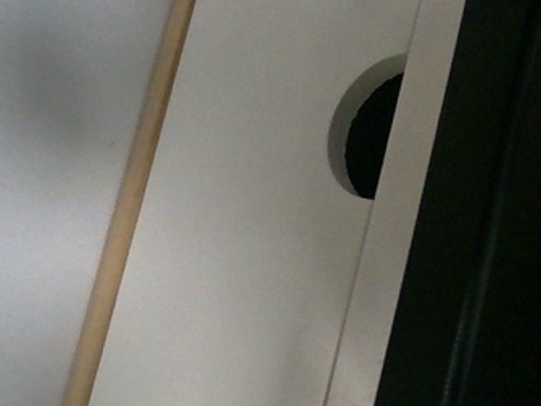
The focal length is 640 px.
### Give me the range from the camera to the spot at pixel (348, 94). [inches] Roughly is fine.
7 inches

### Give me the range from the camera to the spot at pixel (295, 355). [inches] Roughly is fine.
6 inches

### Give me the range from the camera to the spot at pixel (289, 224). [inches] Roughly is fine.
7 inches

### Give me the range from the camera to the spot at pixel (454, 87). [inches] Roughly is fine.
5 inches

